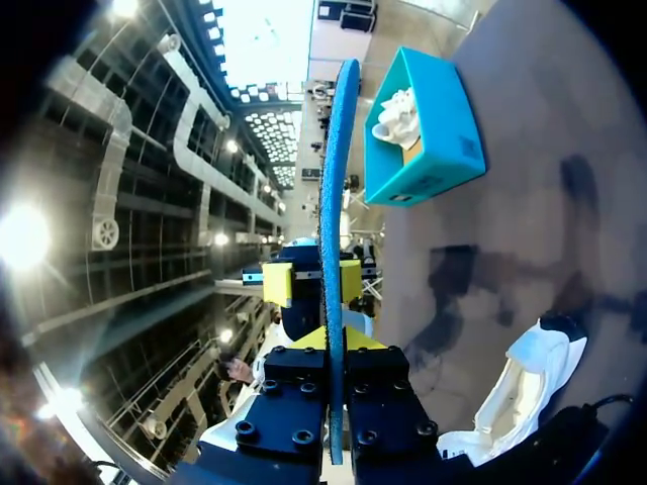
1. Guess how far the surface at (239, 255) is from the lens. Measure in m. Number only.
6.871
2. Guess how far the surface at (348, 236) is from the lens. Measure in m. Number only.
2.913
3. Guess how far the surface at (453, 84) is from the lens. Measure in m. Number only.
0.299
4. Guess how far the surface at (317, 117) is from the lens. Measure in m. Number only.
6.276
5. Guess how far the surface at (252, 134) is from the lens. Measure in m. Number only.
6.466
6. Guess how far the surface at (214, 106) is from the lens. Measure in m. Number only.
4.482
